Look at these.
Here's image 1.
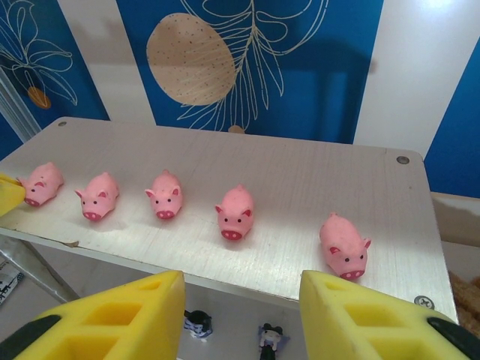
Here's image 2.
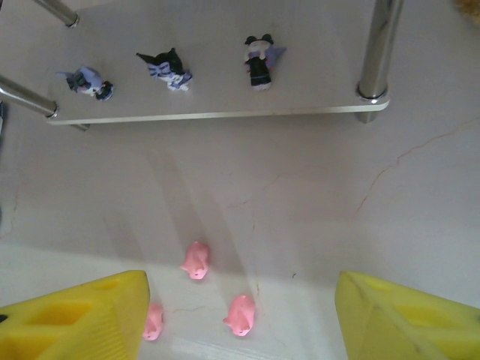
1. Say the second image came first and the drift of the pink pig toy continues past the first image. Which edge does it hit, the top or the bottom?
the top
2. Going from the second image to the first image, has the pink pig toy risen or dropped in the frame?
risen
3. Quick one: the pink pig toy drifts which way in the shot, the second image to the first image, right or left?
right
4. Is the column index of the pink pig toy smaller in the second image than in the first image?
yes
